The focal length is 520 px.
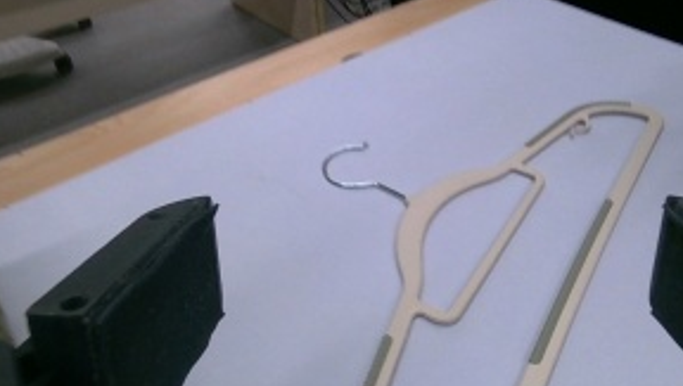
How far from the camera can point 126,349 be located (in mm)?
68

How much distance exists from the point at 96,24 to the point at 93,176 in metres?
1.938

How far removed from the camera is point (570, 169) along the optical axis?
1.239 feet

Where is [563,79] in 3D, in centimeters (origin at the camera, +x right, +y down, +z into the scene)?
(21.1, -10.8, 47.3)

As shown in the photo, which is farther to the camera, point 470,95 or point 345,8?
point 345,8

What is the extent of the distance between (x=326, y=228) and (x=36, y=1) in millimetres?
1262

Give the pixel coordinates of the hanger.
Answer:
(418,228)

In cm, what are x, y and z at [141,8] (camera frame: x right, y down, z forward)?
(-81.4, -75.7, 216.7)

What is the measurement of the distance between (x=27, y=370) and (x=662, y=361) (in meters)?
0.293

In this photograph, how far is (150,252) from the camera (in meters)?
0.077

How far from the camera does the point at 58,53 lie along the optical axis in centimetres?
173.0

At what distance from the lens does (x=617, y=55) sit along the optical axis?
0.504 metres

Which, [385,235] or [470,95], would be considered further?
[470,95]

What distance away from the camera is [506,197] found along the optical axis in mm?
358

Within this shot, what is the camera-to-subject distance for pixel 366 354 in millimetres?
276

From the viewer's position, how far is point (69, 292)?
0.067 meters

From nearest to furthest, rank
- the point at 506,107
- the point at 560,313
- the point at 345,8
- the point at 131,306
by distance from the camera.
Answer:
the point at 131,306 → the point at 560,313 → the point at 506,107 → the point at 345,8

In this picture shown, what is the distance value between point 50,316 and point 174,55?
1933 millimetres
